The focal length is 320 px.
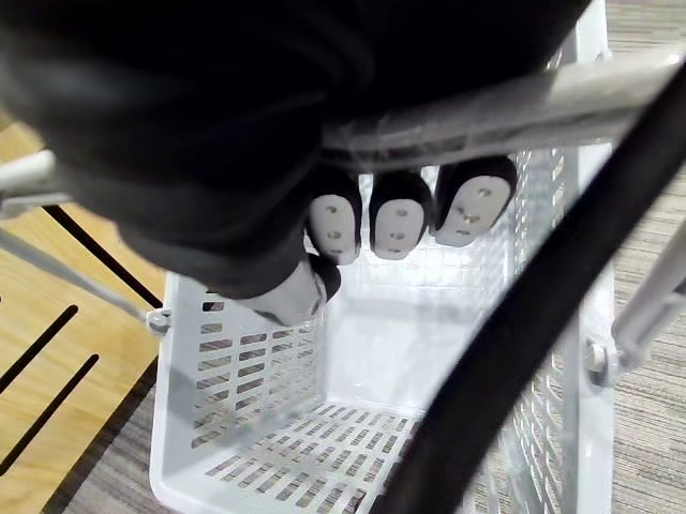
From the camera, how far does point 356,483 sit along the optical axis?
249 mm

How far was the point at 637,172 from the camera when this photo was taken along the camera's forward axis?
0.046 m

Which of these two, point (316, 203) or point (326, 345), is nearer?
point (316, 203)

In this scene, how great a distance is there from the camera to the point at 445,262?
1.204 ft

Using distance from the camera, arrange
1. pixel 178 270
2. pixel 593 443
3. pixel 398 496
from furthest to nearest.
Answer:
pixel 593 443 → pixel 178 270 → pixel 398 496

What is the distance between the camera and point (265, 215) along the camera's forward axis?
0.213 ft

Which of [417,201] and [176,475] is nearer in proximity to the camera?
[417,201]

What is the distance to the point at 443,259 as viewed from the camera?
0.368m

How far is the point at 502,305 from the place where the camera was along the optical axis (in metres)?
0.050

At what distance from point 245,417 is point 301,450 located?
0.058 m

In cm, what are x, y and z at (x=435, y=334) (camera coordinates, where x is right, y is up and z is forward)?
(11.7, -7.5, 37.2)

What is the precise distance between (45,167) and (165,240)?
4.6 cm

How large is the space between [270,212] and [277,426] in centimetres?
30.4

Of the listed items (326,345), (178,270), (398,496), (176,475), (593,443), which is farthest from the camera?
(326,345)

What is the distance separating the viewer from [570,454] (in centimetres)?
13.8

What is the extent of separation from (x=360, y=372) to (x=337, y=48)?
14.49 inches

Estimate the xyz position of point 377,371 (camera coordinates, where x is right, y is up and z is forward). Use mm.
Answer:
(51, -119, 380)

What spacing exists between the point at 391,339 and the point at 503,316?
13.47 inches

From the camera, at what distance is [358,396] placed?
0.382 metres

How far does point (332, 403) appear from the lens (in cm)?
37.7

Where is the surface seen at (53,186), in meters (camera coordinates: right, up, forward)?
(-0.069, 0.020, 0.080)

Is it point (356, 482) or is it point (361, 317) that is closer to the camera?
point (356, 482)

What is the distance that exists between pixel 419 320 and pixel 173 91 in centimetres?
36.1
